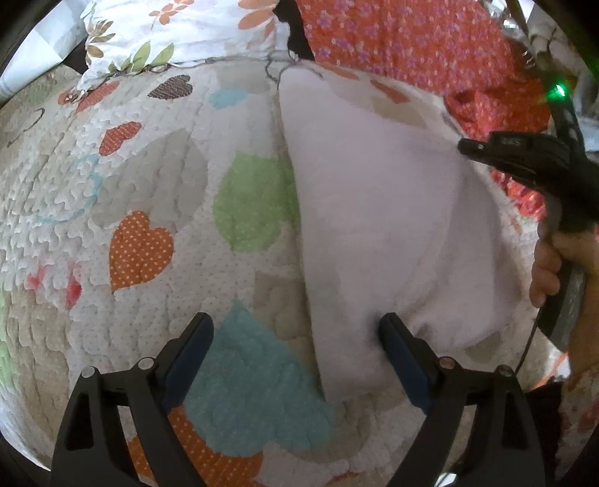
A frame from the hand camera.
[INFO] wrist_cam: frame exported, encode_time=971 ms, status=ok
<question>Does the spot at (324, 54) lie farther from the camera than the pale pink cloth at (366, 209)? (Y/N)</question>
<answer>Y.</answer>
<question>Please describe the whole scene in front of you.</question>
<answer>A pale pink cloth lies on a light quilt decorated with colourful hearts and other shapes, with floral fabrics at the far side. Your two dark gripper fingers reach in from the bottom of the view. At the right, a person's hand holds a black device with a glowing green light.</answer>
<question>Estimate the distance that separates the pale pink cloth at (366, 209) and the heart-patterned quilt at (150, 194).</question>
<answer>~16.4 cm.</answer>
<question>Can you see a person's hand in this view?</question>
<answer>Yes, a hand is visible at the right edge.</answer>
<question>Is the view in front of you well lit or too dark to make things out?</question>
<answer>Well lit</answer>
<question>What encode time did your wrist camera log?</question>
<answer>971 ms</answer>
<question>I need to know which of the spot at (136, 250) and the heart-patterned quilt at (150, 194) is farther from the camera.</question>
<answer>The heart-patterned quilt at (150, 194).</answer>
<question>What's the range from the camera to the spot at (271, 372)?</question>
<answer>~11.4 cm.</answer>
